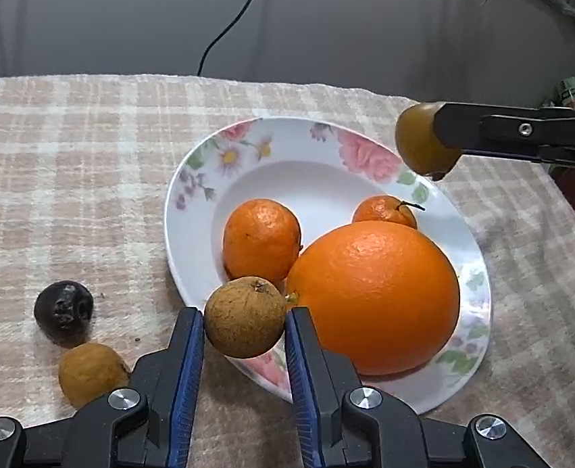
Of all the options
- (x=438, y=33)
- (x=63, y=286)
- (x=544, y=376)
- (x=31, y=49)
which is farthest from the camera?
(x=438, y=33)

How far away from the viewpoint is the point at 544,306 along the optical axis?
0.27 m

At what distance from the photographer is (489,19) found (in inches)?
20.96

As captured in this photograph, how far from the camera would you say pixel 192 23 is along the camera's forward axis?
41.0cm

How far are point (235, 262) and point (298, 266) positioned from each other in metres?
0.03

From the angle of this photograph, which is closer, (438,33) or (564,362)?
(564,362)

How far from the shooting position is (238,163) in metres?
0.22

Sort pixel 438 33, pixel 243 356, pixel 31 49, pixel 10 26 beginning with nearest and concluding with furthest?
1. pixel 243 356
2. pixel 10 26
3. pixel 31 49
4. pixel 438 33

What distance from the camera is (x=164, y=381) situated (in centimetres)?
8.5

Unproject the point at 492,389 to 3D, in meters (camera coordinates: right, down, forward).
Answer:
(0.120, 0.090, 0.208)

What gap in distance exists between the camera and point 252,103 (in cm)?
30.4

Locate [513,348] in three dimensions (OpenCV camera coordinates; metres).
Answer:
(0.146, 0.074, 0.233)

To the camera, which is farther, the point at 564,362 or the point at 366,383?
the point at 564,362

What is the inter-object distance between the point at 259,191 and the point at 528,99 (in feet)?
2.48

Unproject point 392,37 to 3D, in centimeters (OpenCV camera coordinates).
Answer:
(14.9, -26.6, 51.4)

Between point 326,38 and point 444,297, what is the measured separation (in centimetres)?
42.7

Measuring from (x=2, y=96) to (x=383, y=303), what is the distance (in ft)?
0.86

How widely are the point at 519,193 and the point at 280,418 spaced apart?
332 millimetres

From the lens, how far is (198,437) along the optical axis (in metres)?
0.15

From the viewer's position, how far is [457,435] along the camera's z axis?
0.245 feet

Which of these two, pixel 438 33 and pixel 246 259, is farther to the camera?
pixel 438 33

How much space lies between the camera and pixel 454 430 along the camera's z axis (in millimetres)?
76

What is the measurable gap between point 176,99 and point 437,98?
0.51m
